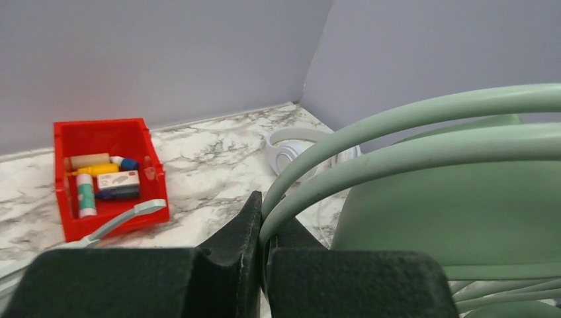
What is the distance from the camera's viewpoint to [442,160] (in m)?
0.062

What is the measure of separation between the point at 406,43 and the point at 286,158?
0.374m

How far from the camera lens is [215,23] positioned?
535 millimetres

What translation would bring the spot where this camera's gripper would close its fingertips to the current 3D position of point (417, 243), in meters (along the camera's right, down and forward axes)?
(0.045, 0.004, -0.068)

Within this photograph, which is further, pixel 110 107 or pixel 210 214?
pixel 110 107

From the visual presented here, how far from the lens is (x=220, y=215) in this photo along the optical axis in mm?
462

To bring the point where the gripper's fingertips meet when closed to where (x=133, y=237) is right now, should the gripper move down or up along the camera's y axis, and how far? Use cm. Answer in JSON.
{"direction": "down", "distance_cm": 8.5}

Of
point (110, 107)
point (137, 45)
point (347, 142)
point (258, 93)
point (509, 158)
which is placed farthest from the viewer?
point (258, 93)

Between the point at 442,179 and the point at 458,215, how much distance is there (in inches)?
0.43

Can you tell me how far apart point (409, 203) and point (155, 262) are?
0.075m

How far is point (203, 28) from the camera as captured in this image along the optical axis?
52.5 cm

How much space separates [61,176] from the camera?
1.126 feet

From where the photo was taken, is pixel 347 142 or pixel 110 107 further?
pixel 110 107

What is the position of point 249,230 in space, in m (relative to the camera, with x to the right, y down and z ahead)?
(-0.011, 0.022, 0.092)

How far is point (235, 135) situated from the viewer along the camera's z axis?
25.35 inches

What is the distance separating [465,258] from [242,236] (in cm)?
6.3

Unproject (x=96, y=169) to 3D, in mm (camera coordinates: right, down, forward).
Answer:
(-289, 12, 440)

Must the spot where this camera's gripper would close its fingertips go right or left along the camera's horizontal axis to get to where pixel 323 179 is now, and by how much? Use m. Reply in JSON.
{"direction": "right", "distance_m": 0.018}

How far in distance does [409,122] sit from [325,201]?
19.37 inches

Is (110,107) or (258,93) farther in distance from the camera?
(258,93)

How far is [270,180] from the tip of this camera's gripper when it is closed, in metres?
0.410

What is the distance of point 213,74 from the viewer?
60.6cm

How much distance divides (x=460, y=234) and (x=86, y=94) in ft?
1.803

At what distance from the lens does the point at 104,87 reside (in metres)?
0.474

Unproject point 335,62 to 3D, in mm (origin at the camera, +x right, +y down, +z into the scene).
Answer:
(138, -265, 761)

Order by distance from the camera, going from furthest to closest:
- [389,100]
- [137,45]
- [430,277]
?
[389,100] > [137,45] > [430,277]

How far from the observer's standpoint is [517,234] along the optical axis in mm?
77
